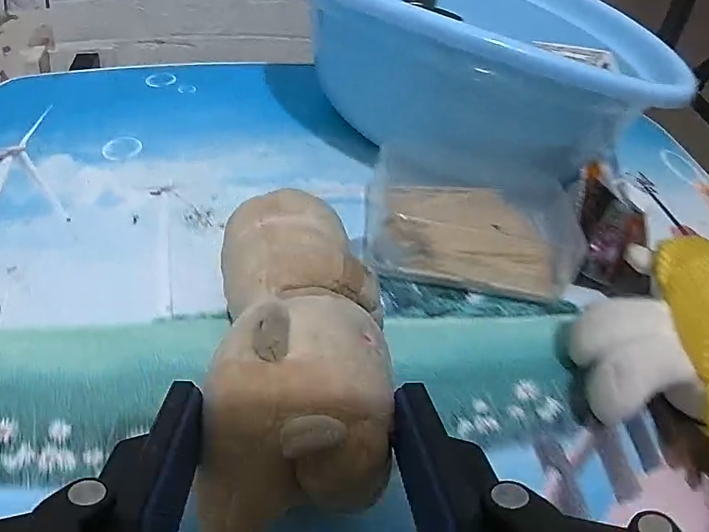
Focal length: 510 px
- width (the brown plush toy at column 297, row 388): 4.3 cm
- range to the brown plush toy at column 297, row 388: 10.8 cm
